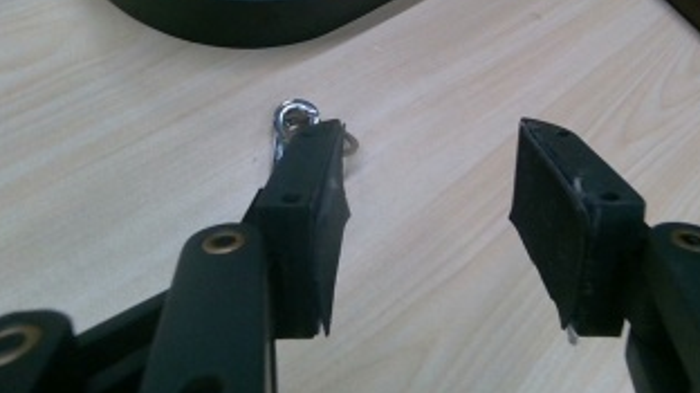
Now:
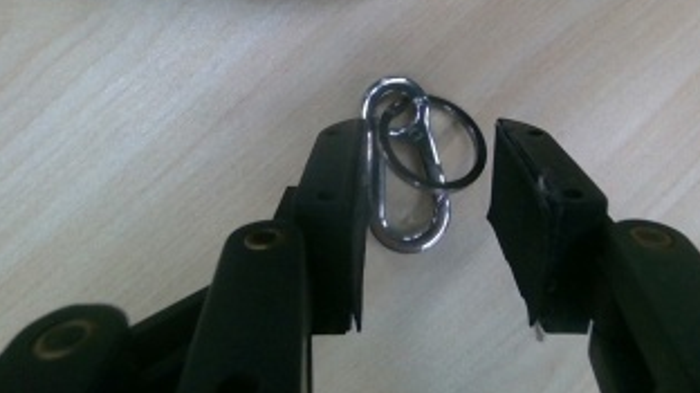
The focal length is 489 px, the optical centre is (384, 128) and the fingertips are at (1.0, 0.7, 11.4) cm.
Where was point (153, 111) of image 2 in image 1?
[130, 108]
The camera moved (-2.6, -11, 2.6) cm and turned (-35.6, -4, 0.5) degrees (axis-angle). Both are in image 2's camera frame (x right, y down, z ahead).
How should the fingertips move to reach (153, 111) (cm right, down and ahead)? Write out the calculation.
Same point in image 1: (130, 108)
Lens distortion: small
With the camera's turn undone = (130, 108) rotated by (35.6, 4, -0.5) degrees = (112, -242)
Parallax in y = -242 - 111 = -353 px
Pixels from centre = -242 - 128 = -370 px
Depth = (focal length · move down - pixels from centre · move ahead) / parallax = (489 · (-11) - (-370) · 2.6) / (-353) = (-5379 - (-962)) / (-353) = -4417 / (-353) = 12.5 cm
Right of the camera = (x - centre x) · depth / focal length = (153 - 384) · 12.5 / 489 = -5.9 cm
Down from the camera = (y - centre y) · depth / focal length = (111 - 128) · 12.5 / 489 = -0.4 cm
From the fingertips = (right, down, depth) - fingertips = (-5.9, -0.4, 12.5) - (1.0, 0.7, 11.4) = (-6.9, -1.1, 1.1) cm
Is that point where the fingertips would close? no
